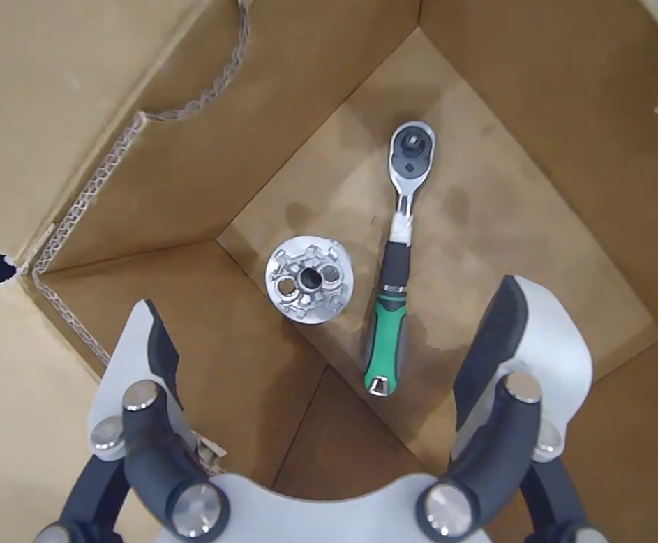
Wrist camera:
Estimate the distance from the camera to the ratchet wrench at (394, 267). (Unit: meters) Return JSON.
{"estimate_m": 0.250}
Estimate the distance from the camera to the round metal disc at (310, 279). (Unit: meters) Return JSON.
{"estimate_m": 0.226}
Estimate the distance from the camera to pixel (616, 449). (Unit: meters) Return JSON.
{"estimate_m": 0.201}
Estimate the distance from the camera to pixel (529, 112). (Unit: meters) Return JSON.
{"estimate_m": 0.184}
Estimate the distance from the camera to pixel (331, 154). (Unit: meters) Return JSON.
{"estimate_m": 0.259}
Estimate the distance from the camera to pixel (21, 120). (Unit: meters) Return JSON.
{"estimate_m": 0.108}
So how far away from us is pixel (351, 116) in this picture? (Unit: meters) Return JSON.
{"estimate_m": 0.250}
